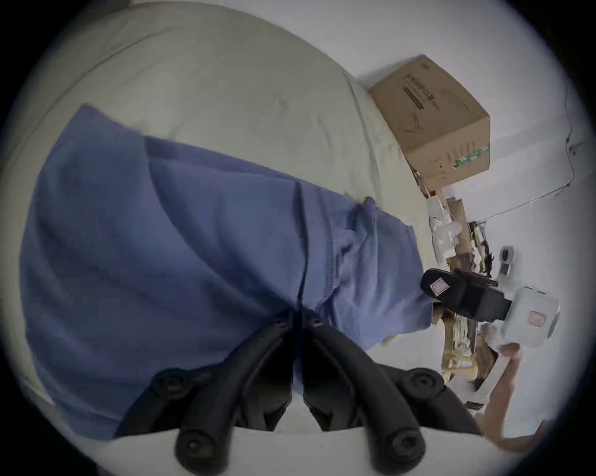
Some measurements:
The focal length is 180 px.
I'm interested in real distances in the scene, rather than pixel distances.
- How much distance lies between the spot at (x=161, y=244) and the spot at (x=286, y=187), point to point?
- Close to 4.2 inches.
- whats closer to the camera the spot at (x=238, y=243) or the spot at (x=367, y=157)
- It looks like the spot at (x=238, y=243) is nearer.
- Estimate the distance that separates the spot at (x=326, y=181) and the spot at (x=148, y=236).
- Somewhere around 6.8 inches.
- Looking at this photo, is the spot at (x=161, y=244) farther from the camera than the spot at (x=286, y=187)?
- No
- Tell me which of the spot at (x=148, y=236) and the spot at (x=434, y=258) sits nearer to the lens.
- The spot at (x=148, y=236) is in front.
- Need depth of the spot at (x=326, y=181) from the camera.
- Around 7.4 inches.
- need distance the spot at (x=367, y=157) to the spot at (x=238, y=243)
- Roughly 11.7 inches in a straight line.
